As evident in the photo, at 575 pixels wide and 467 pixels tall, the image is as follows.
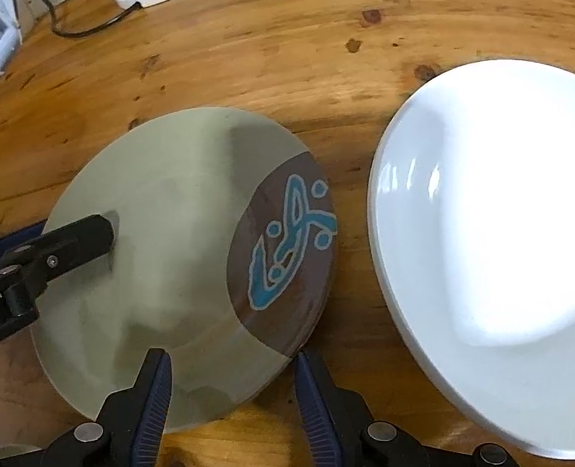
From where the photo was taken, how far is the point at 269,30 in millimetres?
228

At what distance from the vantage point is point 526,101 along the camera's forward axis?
96 mm

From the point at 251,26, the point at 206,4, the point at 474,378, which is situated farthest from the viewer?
the point at 206,4

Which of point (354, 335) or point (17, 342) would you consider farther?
point (17, 342)

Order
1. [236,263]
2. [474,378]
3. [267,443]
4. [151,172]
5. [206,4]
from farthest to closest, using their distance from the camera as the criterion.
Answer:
1. [206,4]
2. [151,172]
3. [236,263]
4. [267,443]
5. [474,378]

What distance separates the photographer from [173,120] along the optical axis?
17.9cm

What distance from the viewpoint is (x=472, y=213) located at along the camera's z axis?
0.323 ft

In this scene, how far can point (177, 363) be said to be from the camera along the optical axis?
0.439 ft

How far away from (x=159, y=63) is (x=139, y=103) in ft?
0.131

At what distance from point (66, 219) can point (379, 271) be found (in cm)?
15.8

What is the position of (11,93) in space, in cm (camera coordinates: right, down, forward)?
(-28.6, -15.9, 31.0)

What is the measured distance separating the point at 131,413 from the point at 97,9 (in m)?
0.438

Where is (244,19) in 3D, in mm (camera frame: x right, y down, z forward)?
(-25, -154, 242)

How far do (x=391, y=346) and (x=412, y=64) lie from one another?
147 mm

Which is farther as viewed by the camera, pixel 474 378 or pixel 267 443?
pixel 267 443

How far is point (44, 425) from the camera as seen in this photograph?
0.142m

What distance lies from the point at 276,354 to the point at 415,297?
0.185 ft

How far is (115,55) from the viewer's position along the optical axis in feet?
0.880

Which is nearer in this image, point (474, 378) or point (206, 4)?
point (474, 378)

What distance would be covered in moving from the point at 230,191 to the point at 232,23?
0.157 meters

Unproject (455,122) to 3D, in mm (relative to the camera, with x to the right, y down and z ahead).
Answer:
(47, -31, 96)

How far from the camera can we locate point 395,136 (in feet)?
0.308

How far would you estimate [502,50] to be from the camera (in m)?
0.179
